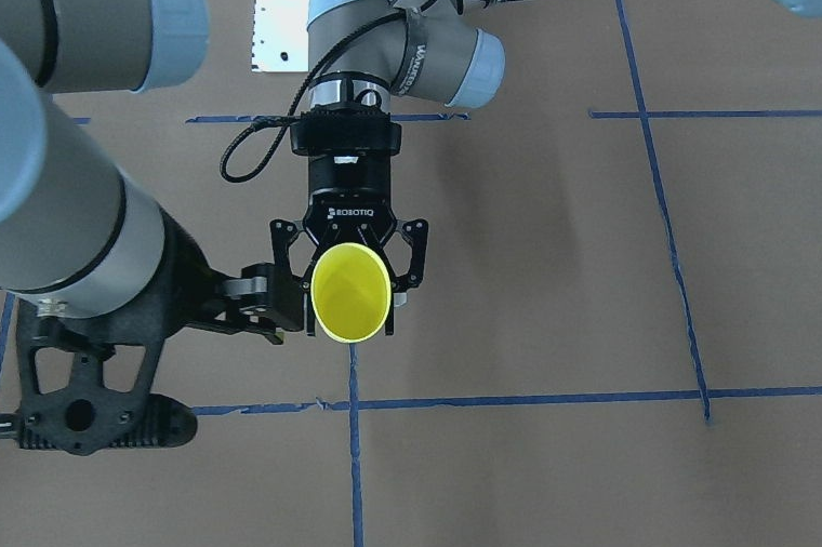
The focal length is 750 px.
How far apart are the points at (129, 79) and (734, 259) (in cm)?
77.4
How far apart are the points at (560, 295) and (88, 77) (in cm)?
63.8
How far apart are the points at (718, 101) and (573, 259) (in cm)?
34.1
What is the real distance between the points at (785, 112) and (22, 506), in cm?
107.0
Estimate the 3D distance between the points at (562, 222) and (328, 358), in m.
0.347
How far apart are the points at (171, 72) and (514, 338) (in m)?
0.552
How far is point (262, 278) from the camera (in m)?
0.429
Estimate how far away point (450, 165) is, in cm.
97.0
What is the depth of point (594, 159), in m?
0.987
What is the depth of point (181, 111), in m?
0.984
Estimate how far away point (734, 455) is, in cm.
83.2
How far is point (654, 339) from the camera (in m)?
0.884
